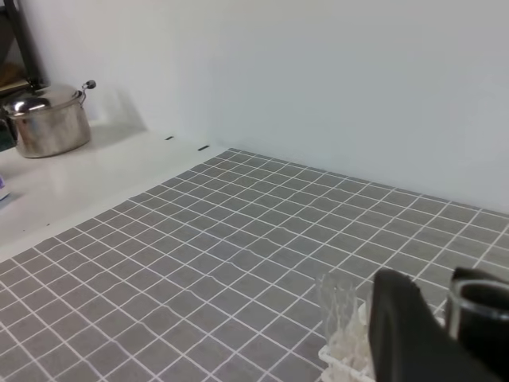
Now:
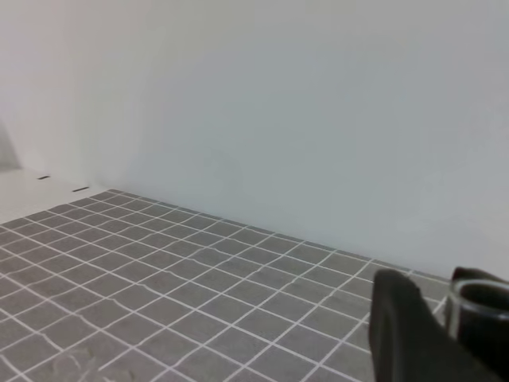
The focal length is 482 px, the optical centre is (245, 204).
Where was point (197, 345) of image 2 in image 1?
[332, 267]
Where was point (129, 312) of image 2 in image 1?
[280, 246]
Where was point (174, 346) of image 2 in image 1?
[317, 268]
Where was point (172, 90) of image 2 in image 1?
[283, 72]
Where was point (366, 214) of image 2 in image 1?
[445, 167]
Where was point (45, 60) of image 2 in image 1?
[170, 45]
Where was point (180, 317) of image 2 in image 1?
[316, 249]
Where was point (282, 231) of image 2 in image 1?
[376, 180]
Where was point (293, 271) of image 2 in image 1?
[390, 213]
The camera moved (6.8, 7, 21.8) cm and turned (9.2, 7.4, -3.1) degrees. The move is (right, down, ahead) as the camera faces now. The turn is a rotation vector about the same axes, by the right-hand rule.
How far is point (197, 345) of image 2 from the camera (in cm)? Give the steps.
Same point in image 1: (332, 267)
Lens distortion: small
With the camera's turn undone = (332, 267) rotated by (-9.2, -7.4, 3.1) degrees = (265, 350)
Disparity in x = 265 - 197 = 68 px
Pixels from centre = 265 - 245 = 20 px
Depth = (focal length * move right - pixels from centre * move ahead) / disparity = (482 * 6.8 - 20 * 21.8) / 68 = (3277.6 - 436) / 68 = 2841.6 / 68 = 41.8 cm
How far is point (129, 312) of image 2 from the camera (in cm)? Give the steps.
Same point in image 1: (280, 246)
Lens distortion: small
With the camera's turn undone = (280, 246) rotated by (-9.2, -7.4, 3.1) degrees = (213, 326)
Disparity in x = 213 - 129 = 84 px
Pixels from centre = 213 - 245 = -32 px
Depth = (focal length * move right - pixels from centre * move ahead) / disparity = (482 * 6.8 - (-32) * 21.8) / 84 = (3277.6 - (-697.6)) / 84 = 3975.2 / 84 = 47.3 cm
